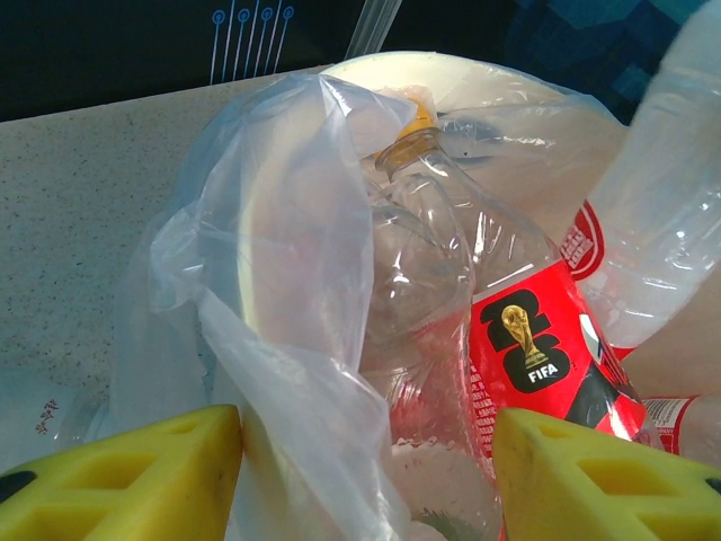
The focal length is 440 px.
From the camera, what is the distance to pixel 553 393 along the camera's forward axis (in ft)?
0.482

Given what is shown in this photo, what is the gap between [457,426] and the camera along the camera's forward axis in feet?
0.523

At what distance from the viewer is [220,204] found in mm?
94

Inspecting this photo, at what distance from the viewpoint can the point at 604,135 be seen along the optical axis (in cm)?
21.4

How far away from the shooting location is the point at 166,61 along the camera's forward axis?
1.694ft

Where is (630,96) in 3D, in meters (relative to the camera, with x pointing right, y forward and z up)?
(0.330, 0.531, 0.212)

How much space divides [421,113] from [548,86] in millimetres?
68

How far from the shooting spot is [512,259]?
0.165 metres

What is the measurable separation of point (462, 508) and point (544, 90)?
185 millimetres

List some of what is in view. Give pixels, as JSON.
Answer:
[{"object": "bag liner", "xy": [293, 249]}, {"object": "clear red-labelled bottle", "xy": [528, 337]}]

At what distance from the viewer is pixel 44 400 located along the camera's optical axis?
0.870 ft

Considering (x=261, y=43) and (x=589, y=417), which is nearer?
(x=589, y=417)

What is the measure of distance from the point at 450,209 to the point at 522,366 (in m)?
0.070

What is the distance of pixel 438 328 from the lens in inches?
6.47

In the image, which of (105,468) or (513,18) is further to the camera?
(513,18)

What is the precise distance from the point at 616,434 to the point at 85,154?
0.506 meters

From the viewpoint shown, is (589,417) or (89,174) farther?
(89,174)

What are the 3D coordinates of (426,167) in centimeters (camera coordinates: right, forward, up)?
(2.9, 19.6, 4.6)
